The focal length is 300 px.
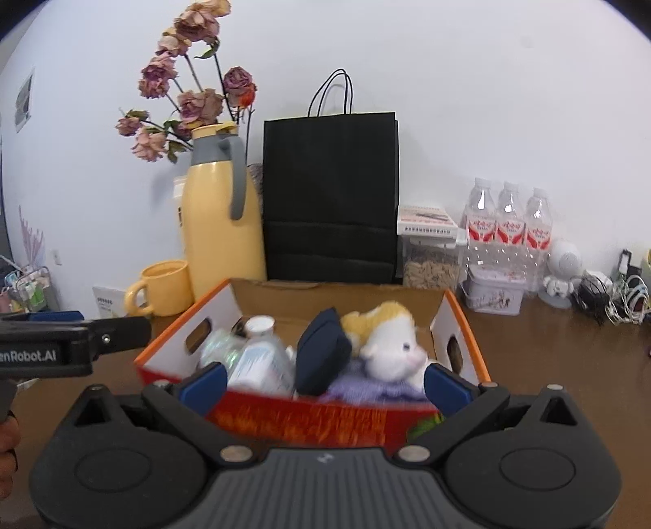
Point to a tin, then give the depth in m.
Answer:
(494, 291), 0.468 m

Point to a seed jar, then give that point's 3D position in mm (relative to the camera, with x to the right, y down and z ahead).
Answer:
(431, 260), at (180, -57, 498)

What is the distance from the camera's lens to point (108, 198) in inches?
32.84

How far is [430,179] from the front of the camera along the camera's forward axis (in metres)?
0.56

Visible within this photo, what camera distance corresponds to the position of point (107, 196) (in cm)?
83.1

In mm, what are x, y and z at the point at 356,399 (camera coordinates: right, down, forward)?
(25, 88, 240)

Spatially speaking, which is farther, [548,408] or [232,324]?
[232,324]

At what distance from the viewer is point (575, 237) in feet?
1.61

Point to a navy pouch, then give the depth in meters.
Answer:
[322,353], 0.268 meters

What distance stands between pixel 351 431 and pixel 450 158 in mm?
535

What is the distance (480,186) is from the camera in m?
0.51

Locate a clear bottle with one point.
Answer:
[260,358]

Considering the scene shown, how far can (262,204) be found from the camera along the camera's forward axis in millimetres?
570

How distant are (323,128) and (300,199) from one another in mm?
139

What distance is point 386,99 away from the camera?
512 millimetres

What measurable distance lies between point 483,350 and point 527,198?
0.35m

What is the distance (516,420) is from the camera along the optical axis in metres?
0.07

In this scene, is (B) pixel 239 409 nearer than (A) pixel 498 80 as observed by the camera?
Yes

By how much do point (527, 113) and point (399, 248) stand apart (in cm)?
40.6

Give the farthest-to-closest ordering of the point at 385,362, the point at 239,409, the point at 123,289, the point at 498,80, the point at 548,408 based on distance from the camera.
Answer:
the point at 123,289
the point at 498,80
the point at 385,362
the point at 239,409
the point at 548,408

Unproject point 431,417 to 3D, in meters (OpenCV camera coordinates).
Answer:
(0.081, 0.095, 0.209)
